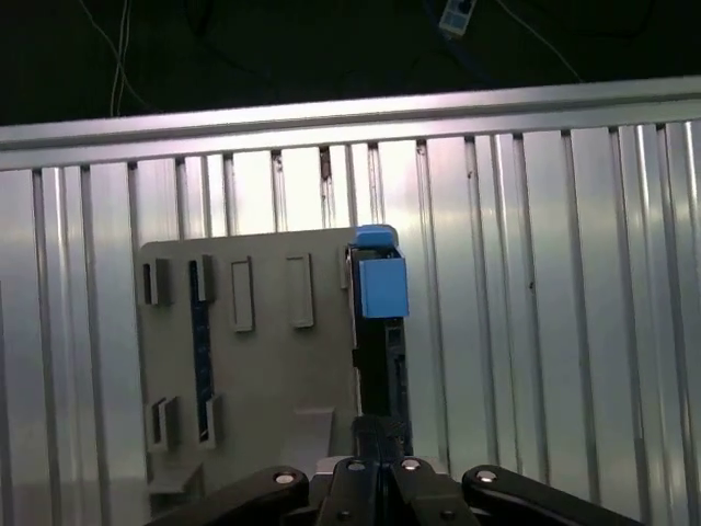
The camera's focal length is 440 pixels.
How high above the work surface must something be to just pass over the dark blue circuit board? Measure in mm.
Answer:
29 mm.
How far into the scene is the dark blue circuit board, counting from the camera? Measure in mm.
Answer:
331 mm.
